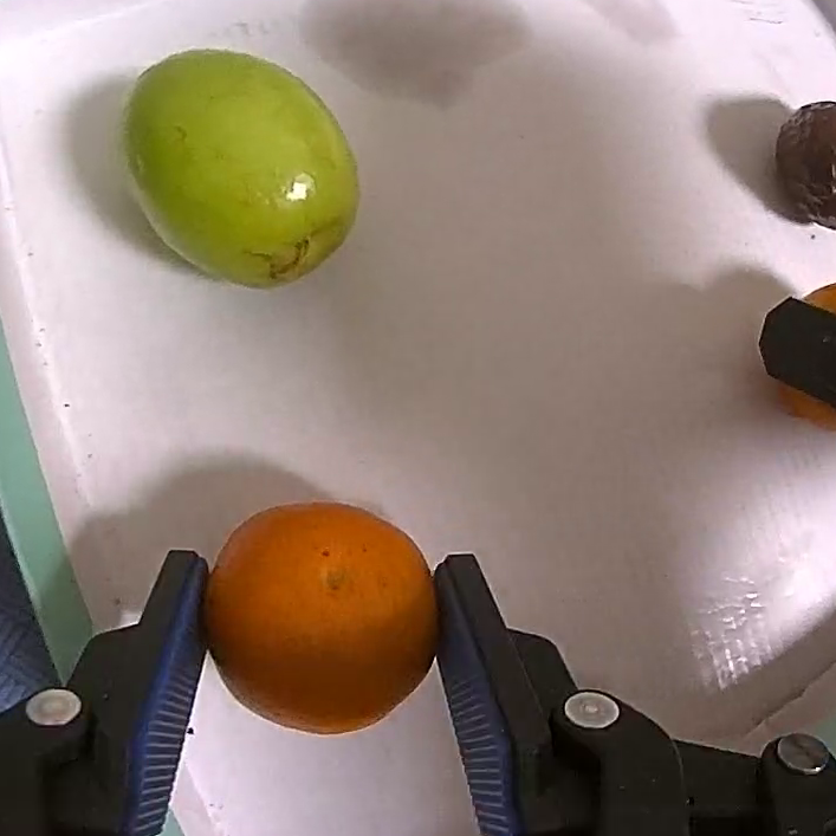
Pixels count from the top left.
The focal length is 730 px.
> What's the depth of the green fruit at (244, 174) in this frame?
Somewhere near 11.3 cm.
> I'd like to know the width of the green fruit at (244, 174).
Looks like 3.6 cm.
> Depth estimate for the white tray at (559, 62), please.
Approximately 16.5 cm.
